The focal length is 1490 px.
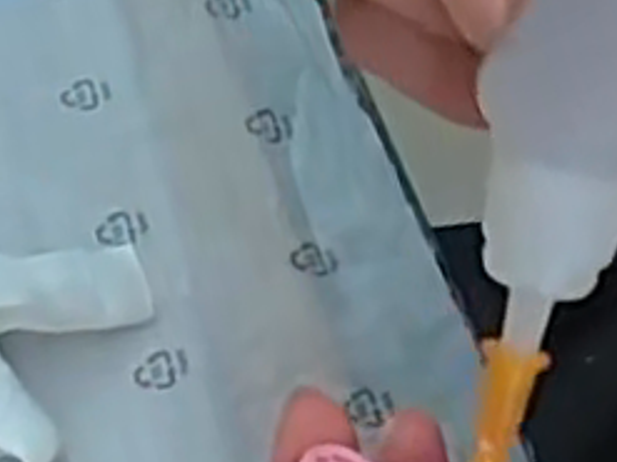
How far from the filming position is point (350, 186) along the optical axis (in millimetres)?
357

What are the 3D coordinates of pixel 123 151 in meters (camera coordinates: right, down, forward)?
(-0.044, -0.019, 0.356)

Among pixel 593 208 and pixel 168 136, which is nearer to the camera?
pixel 593 208

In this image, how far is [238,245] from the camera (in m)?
0.34

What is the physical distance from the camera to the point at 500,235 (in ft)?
0.55

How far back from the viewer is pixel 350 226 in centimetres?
35.1

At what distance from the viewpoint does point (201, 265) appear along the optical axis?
34.1 centimetres

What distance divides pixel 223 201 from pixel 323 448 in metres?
0.15

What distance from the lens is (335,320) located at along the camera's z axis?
336 millimetres

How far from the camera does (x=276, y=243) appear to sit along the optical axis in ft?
1.14

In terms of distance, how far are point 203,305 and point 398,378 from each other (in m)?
0.05

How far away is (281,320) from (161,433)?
0.04 meters

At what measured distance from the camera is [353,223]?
1.154 ft

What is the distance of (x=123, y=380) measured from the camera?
325 mm

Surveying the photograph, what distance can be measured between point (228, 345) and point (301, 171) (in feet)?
0.17

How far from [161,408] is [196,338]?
1.8cm

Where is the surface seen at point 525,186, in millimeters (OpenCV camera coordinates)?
(23, -5, 164)

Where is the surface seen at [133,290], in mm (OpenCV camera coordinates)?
(-39, 13, 330)

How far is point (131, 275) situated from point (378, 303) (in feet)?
0.18
